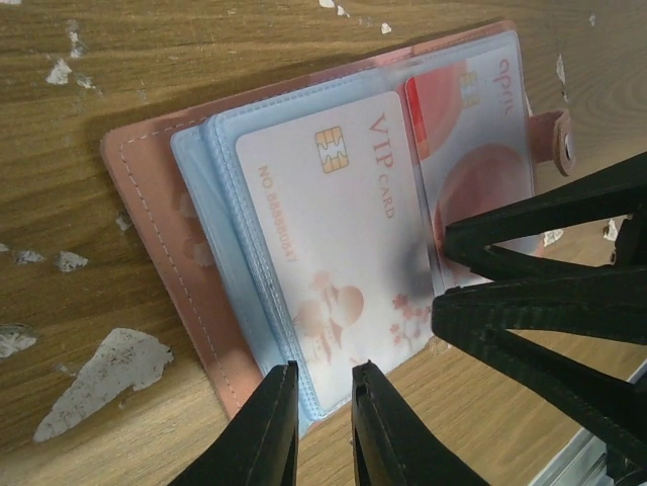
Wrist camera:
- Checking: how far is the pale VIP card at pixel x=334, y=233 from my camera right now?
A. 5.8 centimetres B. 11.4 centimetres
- B.
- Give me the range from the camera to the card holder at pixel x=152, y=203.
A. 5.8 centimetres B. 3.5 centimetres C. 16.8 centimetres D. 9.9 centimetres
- D.
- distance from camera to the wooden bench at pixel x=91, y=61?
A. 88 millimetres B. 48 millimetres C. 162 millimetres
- A.
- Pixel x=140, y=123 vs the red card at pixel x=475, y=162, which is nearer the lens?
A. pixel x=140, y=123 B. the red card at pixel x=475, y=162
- A.
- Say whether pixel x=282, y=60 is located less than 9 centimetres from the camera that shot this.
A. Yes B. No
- B.
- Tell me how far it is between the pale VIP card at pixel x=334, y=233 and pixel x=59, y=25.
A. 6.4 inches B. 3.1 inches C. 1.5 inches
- B.
